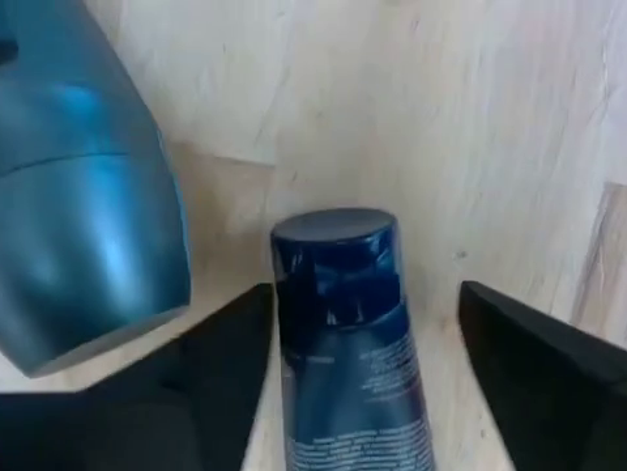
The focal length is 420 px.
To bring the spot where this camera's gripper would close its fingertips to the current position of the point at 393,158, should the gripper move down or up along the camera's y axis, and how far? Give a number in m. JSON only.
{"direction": "up", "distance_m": 0.037}

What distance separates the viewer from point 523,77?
0.330ft

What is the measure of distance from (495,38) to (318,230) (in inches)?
2.52

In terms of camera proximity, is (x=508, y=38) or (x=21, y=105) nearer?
(x=21, y=105)

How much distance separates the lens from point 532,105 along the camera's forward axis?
101mm

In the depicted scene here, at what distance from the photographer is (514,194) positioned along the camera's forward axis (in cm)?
10.4

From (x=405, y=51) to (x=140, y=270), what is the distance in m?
0.077

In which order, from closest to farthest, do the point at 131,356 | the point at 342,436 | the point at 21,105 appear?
1. the point at 21,105
2. the point at 342,436
3. the point at 131,356

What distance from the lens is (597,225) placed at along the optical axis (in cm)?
10.4

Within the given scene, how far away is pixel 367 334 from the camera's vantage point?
0.088m

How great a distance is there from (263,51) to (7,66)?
0.051 m

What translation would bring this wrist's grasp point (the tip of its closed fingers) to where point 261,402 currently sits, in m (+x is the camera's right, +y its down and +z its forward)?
(-0.029, 0.025, 0.001)

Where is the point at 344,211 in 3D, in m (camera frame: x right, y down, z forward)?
(0.008, -0.006, 0.103)

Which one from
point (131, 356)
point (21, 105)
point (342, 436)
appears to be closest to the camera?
point (21, 105)

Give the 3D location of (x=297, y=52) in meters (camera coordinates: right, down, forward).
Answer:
(-0.004, -0.043, 0.101)

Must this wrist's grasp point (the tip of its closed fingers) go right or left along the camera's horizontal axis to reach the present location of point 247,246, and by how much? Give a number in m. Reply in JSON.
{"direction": "left", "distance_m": 0.032}

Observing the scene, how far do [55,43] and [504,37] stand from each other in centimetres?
9.5

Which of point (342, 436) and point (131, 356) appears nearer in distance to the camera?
point (342, 436)

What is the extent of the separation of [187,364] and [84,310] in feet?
0.065

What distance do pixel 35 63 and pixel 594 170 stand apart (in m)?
0.121

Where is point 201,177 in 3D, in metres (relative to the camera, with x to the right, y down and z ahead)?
(-0.027, -0.014, 0.105)

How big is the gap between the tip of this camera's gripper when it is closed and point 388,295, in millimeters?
21

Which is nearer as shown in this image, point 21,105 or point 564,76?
point 21,105

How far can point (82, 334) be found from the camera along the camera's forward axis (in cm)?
7.1

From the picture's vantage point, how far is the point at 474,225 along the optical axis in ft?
0.344

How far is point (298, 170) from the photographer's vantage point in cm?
10.4

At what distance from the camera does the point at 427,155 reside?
0.339 ft
